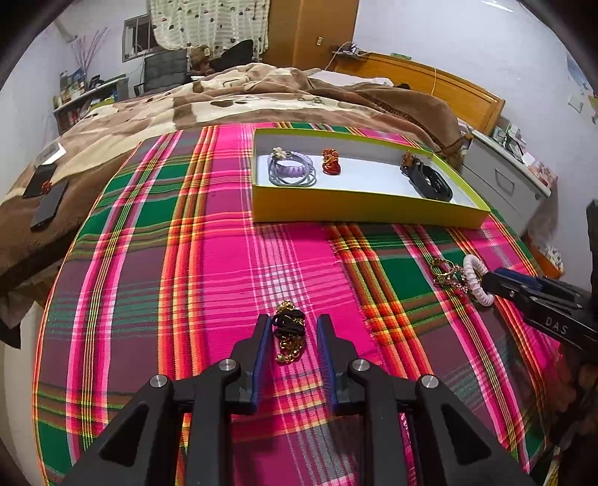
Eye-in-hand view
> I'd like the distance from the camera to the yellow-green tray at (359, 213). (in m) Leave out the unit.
0.188
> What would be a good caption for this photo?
A robot sorts hair ties and small accessories in a bedroom.
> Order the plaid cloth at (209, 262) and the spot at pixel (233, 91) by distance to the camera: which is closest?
plaid cloth at (209, 262)
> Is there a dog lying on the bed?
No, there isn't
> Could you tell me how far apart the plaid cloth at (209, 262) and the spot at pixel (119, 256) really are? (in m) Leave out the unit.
0.081
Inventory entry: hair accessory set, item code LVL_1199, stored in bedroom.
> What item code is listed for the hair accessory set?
LVL_1199
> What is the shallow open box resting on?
A plaid cloth
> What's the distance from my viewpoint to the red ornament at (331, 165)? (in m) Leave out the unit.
0.246
